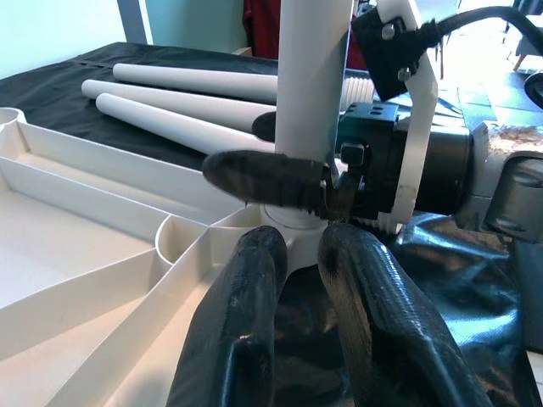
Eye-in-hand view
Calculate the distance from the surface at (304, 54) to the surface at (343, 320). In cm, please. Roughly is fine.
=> 13 cm
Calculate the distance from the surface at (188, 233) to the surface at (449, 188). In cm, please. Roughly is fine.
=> 15 cm
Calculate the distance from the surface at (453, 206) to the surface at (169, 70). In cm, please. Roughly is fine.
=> 45 cm
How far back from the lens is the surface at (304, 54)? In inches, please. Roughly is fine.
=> 6 in
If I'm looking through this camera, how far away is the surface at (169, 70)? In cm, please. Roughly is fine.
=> 50 cm
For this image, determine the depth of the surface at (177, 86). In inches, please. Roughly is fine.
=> 19 in
